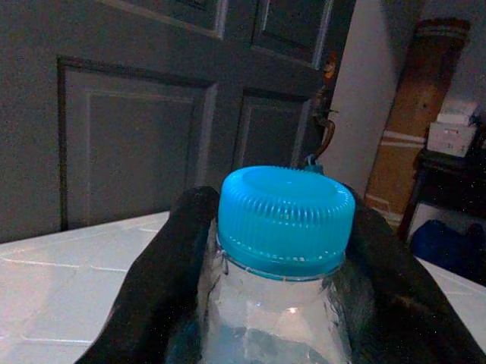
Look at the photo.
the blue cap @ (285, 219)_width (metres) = 0.029
